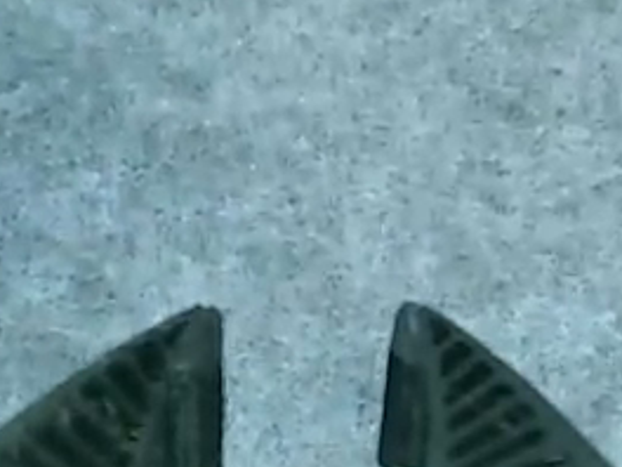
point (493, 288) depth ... 18.9 cm
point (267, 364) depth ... 18.6 cm
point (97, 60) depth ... 18.4 cm
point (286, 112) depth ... 18.6 cm
